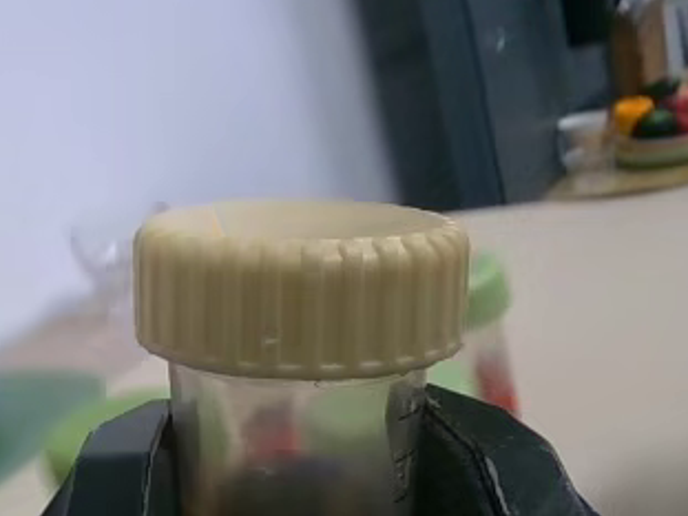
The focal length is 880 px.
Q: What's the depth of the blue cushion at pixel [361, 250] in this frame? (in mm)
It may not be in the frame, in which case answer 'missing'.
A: missing
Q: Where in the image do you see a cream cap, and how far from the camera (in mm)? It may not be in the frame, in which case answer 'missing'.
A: [301, 289], 73 millimeters
